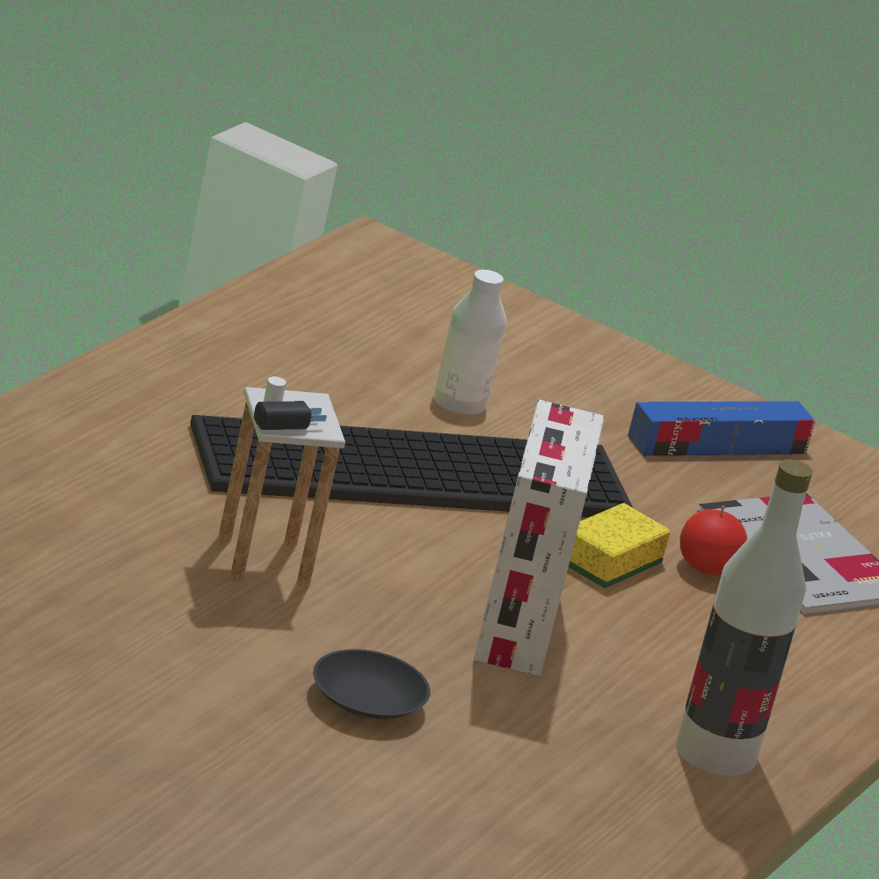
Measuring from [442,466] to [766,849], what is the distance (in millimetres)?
639

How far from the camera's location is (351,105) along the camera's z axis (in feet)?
21.734

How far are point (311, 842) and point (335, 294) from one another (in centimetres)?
105.4

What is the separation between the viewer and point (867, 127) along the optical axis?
7.013m

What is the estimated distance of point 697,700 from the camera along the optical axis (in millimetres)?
3514

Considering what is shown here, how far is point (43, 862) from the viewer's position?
3.198m

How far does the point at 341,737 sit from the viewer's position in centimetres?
345.6

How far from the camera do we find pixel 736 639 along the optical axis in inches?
136.46

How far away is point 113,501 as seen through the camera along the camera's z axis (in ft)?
12.269

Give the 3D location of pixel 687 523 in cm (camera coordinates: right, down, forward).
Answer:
(24.4, 8.2, 383.8)

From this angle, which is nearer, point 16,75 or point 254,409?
point 254,409

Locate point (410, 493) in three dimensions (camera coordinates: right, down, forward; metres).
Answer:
(-0.028, 0.053, 3.845)

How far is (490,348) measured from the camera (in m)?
4.014

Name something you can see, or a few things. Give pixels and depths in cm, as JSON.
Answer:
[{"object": "bowl", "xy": [371, 683], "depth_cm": 353.7}, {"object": "sponge", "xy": [617, 545], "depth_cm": 378.5}]

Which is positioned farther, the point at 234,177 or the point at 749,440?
the point at 234,177

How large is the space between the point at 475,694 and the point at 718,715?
226 mm

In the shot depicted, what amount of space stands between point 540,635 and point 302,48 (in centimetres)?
333.5

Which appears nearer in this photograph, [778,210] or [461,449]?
[461,449]
